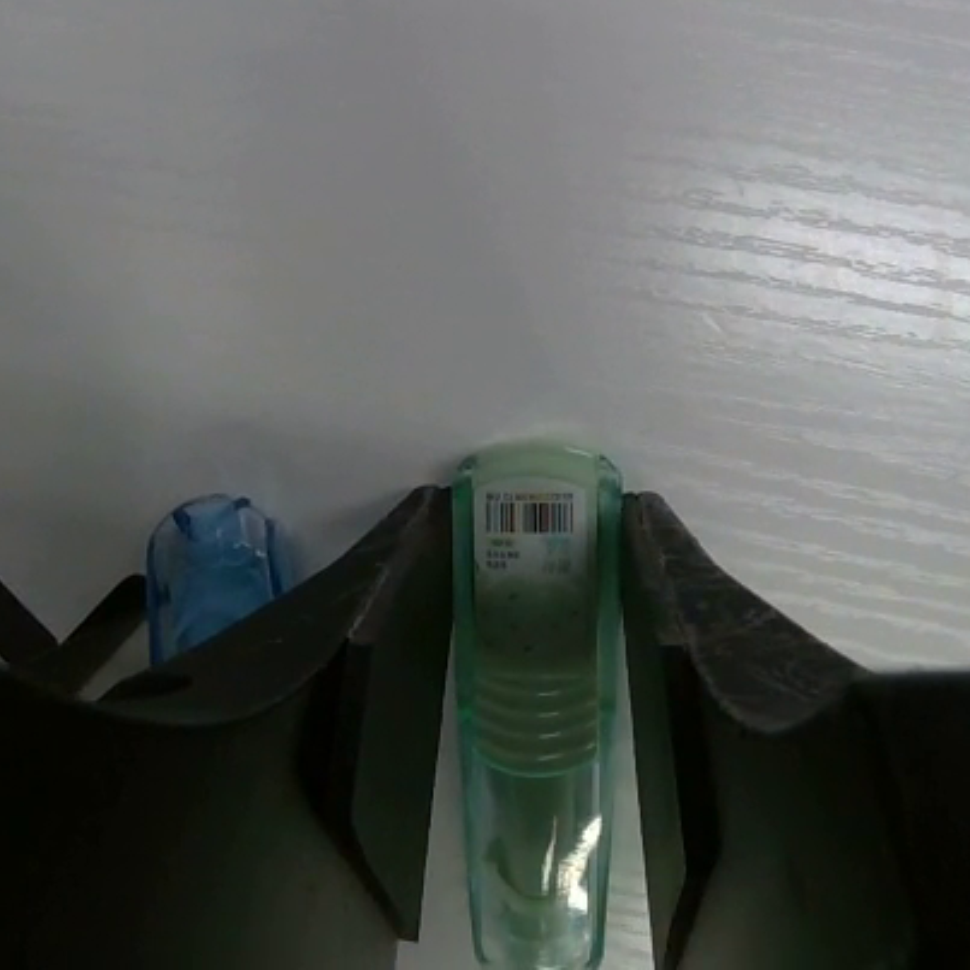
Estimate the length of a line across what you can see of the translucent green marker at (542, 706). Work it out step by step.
Actual span ≈ 2.3 cm
Edges: (458, 706), (614, 706)
Apparent span = 614 − 458 = 156 px
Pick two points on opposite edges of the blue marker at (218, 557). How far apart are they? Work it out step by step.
Actual span ≈ 2.1 cm
Edges: (148, 600), (273, 525)
Apparent span = √((273 − 148)² + (600 − 525)²) = 146 px
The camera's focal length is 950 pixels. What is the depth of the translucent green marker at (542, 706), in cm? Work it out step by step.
Distance from the camera = focal length × actual span / apparent span = 950 × 2.3 / 156 = 14.0 cm
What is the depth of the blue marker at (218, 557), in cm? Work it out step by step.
Distance from the camera = focal length × actual span / apparent span = 950 × 2.1 / 146 = 13.7 cm
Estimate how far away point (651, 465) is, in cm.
14.7
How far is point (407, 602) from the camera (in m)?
0.102
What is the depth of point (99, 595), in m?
0.145
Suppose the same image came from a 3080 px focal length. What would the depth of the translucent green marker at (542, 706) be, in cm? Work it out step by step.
Distance from the camera = focal length × actual span / apparent span = 3080 × 2.3 / 156 = 45.4 cm
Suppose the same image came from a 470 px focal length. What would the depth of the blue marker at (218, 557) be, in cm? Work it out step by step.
Distance from the camera = focal length × actual span / apparent span = 470 × 2.1 / 146 = 6.8 cm
